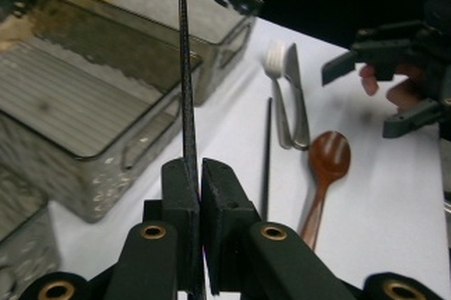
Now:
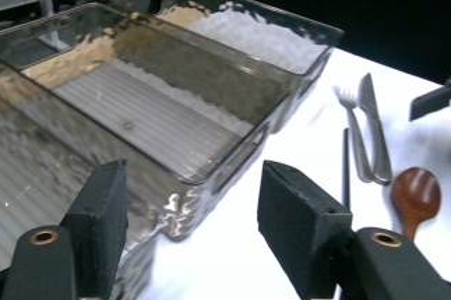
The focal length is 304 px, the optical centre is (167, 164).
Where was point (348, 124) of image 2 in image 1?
[272, 94]
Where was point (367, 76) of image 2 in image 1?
[293, 46]
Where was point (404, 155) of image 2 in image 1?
[321, 120]
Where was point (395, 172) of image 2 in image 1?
[312, 137]
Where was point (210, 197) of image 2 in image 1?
[120, 174]
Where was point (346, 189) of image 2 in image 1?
[267, 157]
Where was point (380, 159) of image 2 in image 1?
[300, 126]
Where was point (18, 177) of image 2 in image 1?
out of view
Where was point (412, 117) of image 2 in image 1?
[324, 83]
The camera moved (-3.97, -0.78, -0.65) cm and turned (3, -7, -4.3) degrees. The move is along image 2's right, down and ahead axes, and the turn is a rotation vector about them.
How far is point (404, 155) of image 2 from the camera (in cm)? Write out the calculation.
Match in image 1: (321, 120)
Lens distortion: small
With the camera's turn undone = (321, 120) rotated by (-3, 7, 4.3) degrees = (373, 147)
Disparity in x = 373 - 404 = -31 px
Pixels from centre = 373 - 167 = 206 px
Depth = (focal length × move right - pixels from centre × move ahead) / disparity = (304 × (-3.97) - 206 × (-0.65)) / (-31) = (-1206.88 - (-133.9)) / (-31) = -1072.98 / (-31) = 34.6 cm
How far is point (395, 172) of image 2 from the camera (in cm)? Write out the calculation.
Match in image 1: (312, 137)
Lens distortion: small
With the camera's turn undone = (312, 137) rotated by (-3, 7, 4.3) degrees = (361, 165)
Disparity in x = 361 - 395 = -34 px
Pixels from centre = 361 - 167 = 194 px
Depth = (focal length × move right - pixels from centre × move ahead) / disparity = (304 × (-3.97) - 194 × (-0.65)) / (-34) = (-1206.88 - (-126.1)) / (-34) = -1080.78 / (-34) = 31.8 cm
